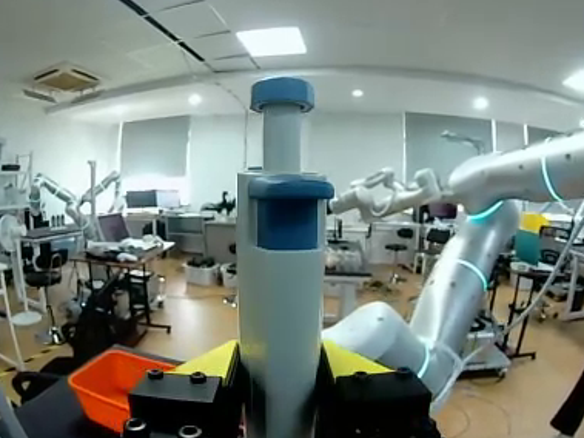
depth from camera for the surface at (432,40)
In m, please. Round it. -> 2.5
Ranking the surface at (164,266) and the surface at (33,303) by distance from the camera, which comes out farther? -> surface at (164,266)
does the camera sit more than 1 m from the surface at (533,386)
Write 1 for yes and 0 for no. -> 1
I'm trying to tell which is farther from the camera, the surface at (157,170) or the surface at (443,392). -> surface at (157,170)
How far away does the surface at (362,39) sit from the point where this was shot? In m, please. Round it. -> 2.7
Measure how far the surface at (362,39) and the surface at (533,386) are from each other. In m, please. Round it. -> 3.2
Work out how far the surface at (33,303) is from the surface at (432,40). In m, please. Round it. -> 4.6
